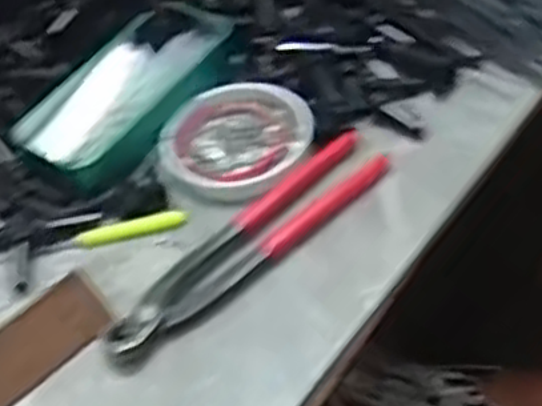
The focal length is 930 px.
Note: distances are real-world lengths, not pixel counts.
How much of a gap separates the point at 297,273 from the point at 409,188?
3.55 inches

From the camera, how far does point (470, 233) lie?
151.0cm

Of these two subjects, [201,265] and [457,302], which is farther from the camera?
[457,302]

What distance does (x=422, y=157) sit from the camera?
581 mm

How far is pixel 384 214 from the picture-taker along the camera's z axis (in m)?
0.547

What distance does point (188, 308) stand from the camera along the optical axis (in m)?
0.508

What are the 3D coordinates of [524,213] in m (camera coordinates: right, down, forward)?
(0.395, 0.017, 1.459)

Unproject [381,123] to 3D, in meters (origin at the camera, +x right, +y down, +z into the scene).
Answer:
(0.070, -0.051, 0.595)

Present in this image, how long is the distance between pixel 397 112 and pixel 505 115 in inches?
2.82

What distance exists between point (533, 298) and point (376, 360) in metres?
0.364

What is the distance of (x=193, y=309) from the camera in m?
0.508

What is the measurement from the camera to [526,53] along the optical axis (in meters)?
0.640

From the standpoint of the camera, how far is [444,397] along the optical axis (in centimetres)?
131.7

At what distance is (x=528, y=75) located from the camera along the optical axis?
0.625 m

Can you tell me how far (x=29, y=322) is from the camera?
50.8 centimetres

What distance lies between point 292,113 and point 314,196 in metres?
0.072

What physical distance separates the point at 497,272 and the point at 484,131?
997mm

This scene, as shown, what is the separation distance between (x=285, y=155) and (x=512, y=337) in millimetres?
1152

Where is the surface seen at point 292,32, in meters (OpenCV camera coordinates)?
(0.015, -0.122, 0.676)

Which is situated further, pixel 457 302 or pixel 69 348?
pixel 457 302
